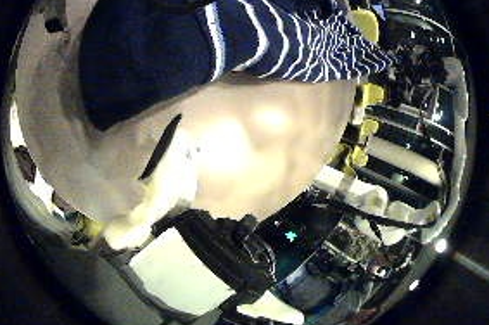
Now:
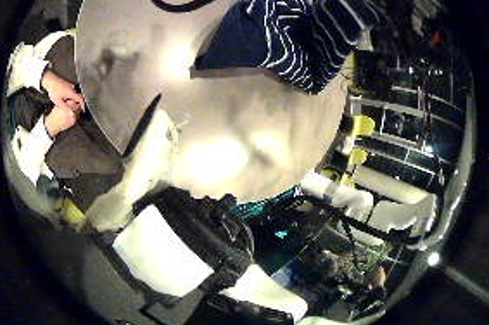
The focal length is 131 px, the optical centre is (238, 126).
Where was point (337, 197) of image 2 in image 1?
[351, 195]
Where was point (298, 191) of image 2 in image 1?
[310, 186]
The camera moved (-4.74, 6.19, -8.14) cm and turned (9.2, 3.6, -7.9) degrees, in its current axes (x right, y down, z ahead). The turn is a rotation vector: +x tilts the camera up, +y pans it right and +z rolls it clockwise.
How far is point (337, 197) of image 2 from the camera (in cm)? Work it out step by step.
In image 1: (351, 195)
Lens distortion: too large to triangulate
Depth by eye ~ 37.2 cm
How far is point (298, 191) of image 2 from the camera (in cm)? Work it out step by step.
In image 1: (310, 186)
Lens distortion: too large to triangulate
Depth by eye ~ 52.2 cm
